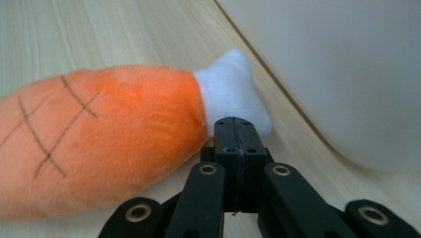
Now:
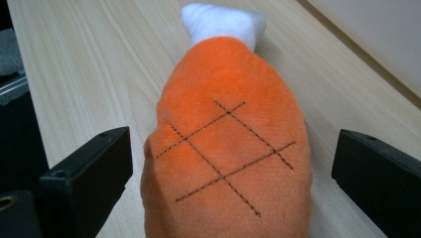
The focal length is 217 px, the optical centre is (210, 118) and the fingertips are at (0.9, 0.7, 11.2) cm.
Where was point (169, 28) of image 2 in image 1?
[107, 30]
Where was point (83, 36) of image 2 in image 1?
[26, 27]
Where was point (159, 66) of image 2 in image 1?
[87, 61]
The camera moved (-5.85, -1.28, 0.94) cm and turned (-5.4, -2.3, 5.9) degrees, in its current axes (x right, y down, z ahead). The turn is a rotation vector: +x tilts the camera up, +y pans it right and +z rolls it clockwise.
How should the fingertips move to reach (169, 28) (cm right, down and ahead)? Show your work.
Match in image 1: (107, 30)
Lens distortion: small
With the camera's turn undone = (107, 30) rotated by (5.4, 2.3, -5.9) degrees = (104, 18)
Shift in x = 104 - 169 = -65 px
Pixels from centre = 104 - 210 = -106 px
Depth = (focal length · move right - pixels from centre · move ahead) / shift = (217 · (-5.85) - (-106) · 0.94) / (-65) = (-1269.45 - (-99.64)) / (-65) = -1169.81 / (-65) = 18.0 cm
Right of the camera = (x - centre x) · depth / focal length = (169 - 210) · 18.0 / 217 = -3.4 cm
Down from the camera = (y - centre y) · depth / focal length = (28 - 118) · 18.0 / 217 = -7.5 cm
Offset = (right, down, depth) - fingertips = (-3.4, -7.5, 18.0) - (0.9, 0.7, 11.2) = (-4.3, -8.2, 6.8) cm
Between the fingers? no
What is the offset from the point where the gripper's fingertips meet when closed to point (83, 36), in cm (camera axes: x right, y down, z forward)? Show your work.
Match in image 1: (26, 27)
Lens distortion: small
With the camera's turn undone = (26, 27) rotated by (5.4, 2.3, -5.9) degrees = (24, 25)
Shift in x = 24 - 83 = -59 px
Pixels from centre = 24 - 210 = -186 px
Depth = (focal length · move right - pixels from centre · move ahead) / shift = (217 · (-5.85) - (-186) · 0.94) / (-59) = (-1269.45 - (-174.84)) / (-59) = -1094.61 / (-59) = 18.6 cm
Right of the camera ≈ -11.0 cm
Down from the camera ≈ -7.2 cm
Offset = (right, down, depth) - fingertips = (-11.0, -7.2, 18.6) - (0.9, 0.7, 11.2) = (-11.9, -7.9, 7.4) cm
Between the fingers? no
